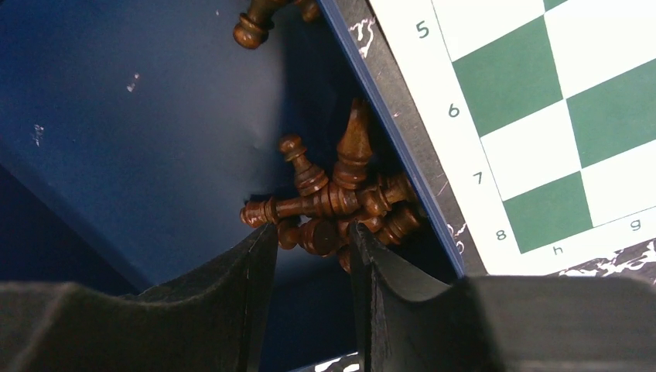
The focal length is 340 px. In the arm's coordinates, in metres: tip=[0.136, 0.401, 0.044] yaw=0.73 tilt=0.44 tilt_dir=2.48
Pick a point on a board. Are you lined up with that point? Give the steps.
Board: at (529, 71)
Where the gripper would land: (310, 229)
Error right in the picture ≈ 0.089 m
Error up in the picture ≈ 0.065 m
Picture right, in the arm's axes = (cos(yaw), sin(yaw)) = (cos(0.73), sin(0.73)) = (0.745, 0.667)
Picture up, in the arm's axes = (-sin(yaw), cos(yaw)) = (-0.667, 0.745)
Move = error right * picture right + error up * picture up = 0.089 * (0.745, 0.667) + 0.065 * (-0.667, 0.745) = (0.023, 0.108) m
Target = tip + move = (0.136, 0.401) + (0.023, 0.108) = (0.159, 0.509) m
Length of the move = sqrt(0.023^2 + 0.108^2) = 0.110 m
Lined up (within 0.02 m)? 0.110 >= 0.02, so no
